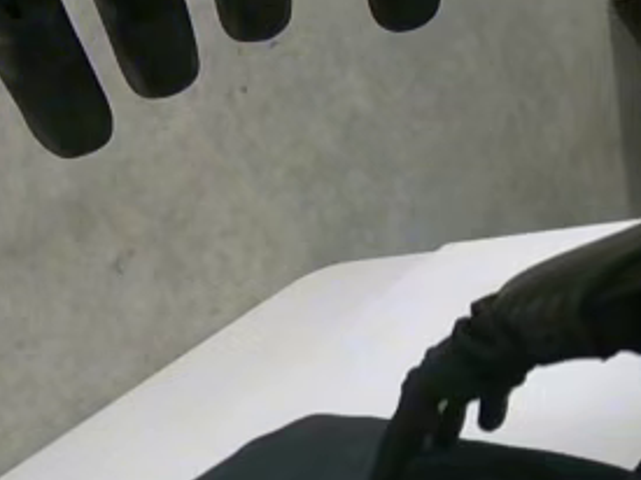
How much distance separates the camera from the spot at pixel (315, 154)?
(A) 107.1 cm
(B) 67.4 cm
A
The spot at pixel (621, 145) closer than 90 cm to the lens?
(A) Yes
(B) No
B
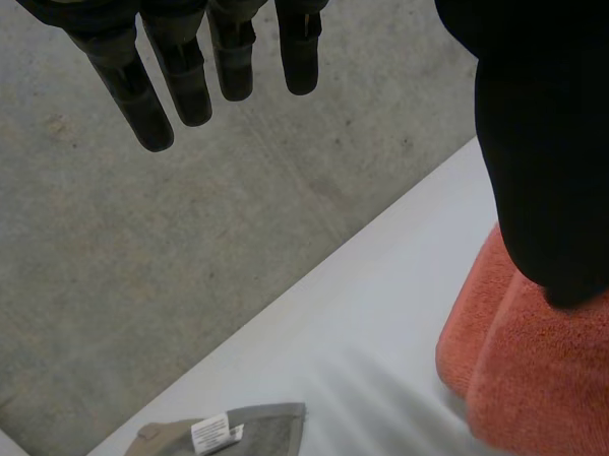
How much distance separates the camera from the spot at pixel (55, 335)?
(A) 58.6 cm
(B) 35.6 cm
A
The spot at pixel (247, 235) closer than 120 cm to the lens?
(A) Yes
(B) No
A
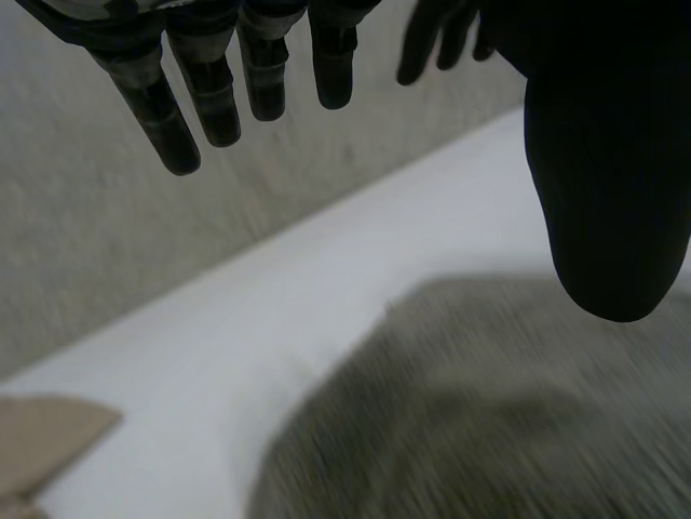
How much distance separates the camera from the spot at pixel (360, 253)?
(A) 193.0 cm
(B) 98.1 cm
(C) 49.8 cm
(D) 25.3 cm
C
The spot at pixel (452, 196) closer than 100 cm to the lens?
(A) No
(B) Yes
B
